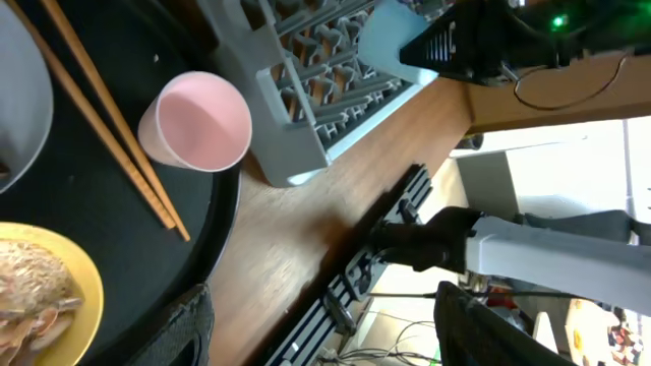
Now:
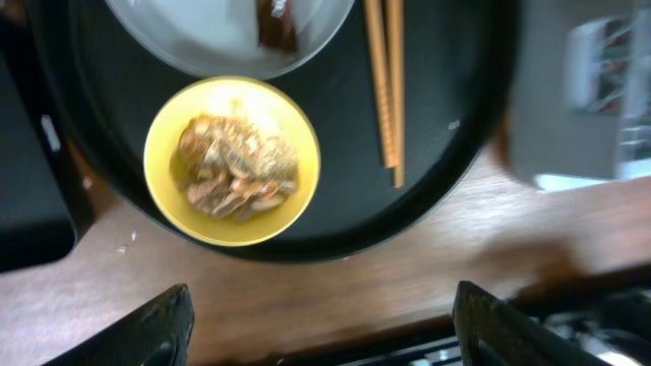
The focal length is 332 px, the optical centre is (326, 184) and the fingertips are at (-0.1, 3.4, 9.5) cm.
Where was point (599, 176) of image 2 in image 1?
[321, 167]
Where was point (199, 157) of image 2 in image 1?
out of view
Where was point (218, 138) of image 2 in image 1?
out of view
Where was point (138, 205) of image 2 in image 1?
out of view
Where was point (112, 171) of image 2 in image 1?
out of view
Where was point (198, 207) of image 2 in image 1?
out of view
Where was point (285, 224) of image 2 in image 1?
[84, 345]
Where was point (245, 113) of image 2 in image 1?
out of view
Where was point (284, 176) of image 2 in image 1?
[60, 293]
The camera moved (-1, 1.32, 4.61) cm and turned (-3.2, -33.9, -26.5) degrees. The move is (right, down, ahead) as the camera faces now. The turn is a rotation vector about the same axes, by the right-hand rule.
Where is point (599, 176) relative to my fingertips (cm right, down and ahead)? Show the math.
Same point in image 1: (321, 167)
Lens distortion: too large to triangulate
Estimated depth ≈ 23.7 cm
Right of the camera ≈ 19.8 cm
Down from the camera ≈ -0.6 cm
Offset = (right, down, depth) − fingertips = (19.8, -0.6, 23.7) − (-0.1, 3.4, 9.5) = (19.9, -4.0, 14.2) cm
Is that point where the fingertips would close? no
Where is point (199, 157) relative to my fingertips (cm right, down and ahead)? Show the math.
Same point in image 1: out of view, so can't triangulate
Estimated depth ≈ 26.0 cm
Right of the camera = (x − centre x) × depth / focal length = (199 − 326) × 26.0 / 332 = -9.9 cm
Down from the camera = (y − centre y) × depth / focal length = (157 − 184) × 26.0 / 332 = -2.1 cm
Offset = (right, down, depth) − fingertips = (-9.9, -2.1, 26.0) − (-0.1, 3.4, 9.5) = (-9.8, -5.5, 16.5) cm
Is that point where the fingertips would close? no
